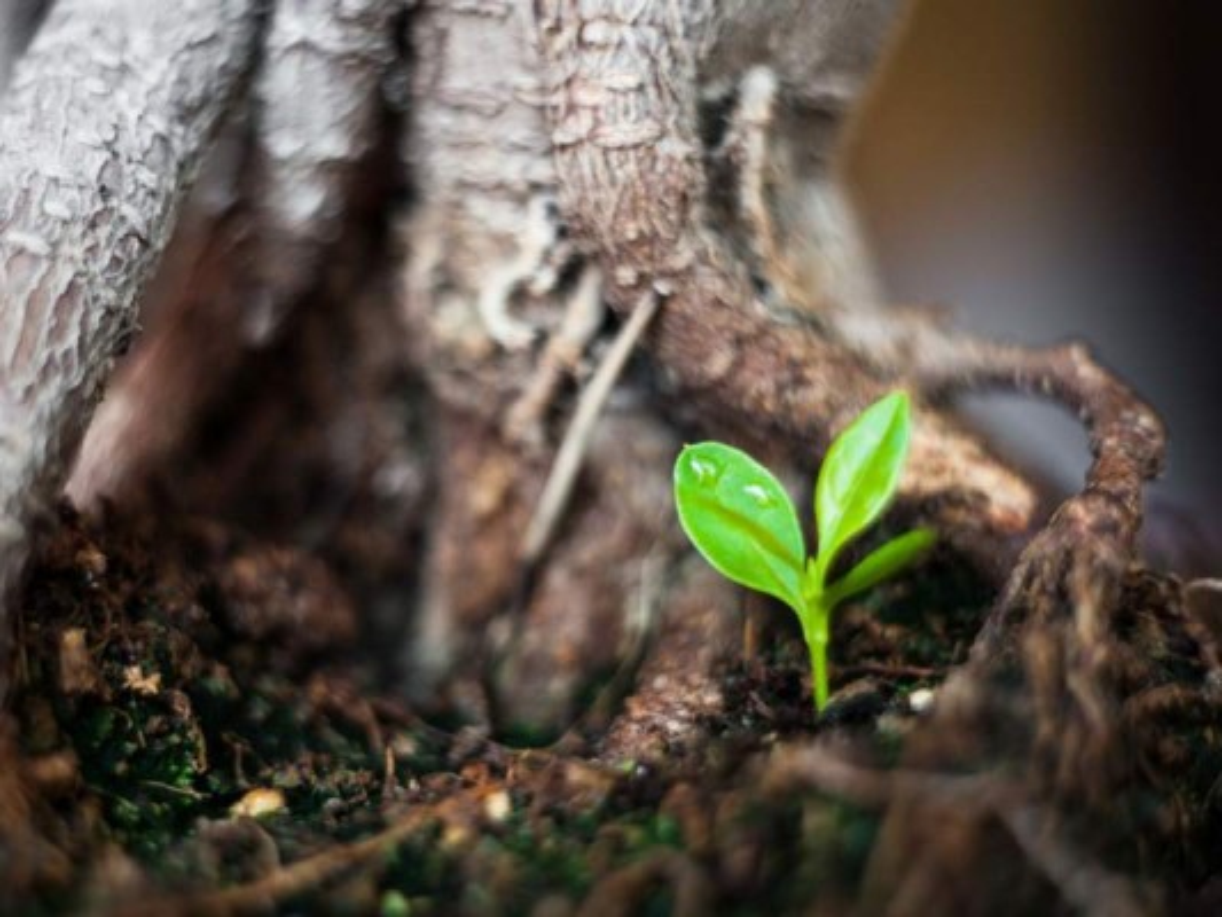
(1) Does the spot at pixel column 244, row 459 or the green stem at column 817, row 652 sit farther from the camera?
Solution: The spot at pixel column 244, row 459 sits farther back.
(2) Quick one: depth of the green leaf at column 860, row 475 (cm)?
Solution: 19.7 centimeters, roughly.
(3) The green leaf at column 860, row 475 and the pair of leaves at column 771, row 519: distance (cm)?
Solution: Just about 1.0 centimeters.
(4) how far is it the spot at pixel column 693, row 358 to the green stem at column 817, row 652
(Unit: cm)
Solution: Estimated: 3.9 centimeters.
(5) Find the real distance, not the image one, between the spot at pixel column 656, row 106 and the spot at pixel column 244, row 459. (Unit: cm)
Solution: approx 7.5 centimeters
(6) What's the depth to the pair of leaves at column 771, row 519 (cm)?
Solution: That's 19.6 centimeters.
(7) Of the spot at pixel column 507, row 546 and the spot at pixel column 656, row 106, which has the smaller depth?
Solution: Pretty sure it's the spot at pixel column 656, row 106.
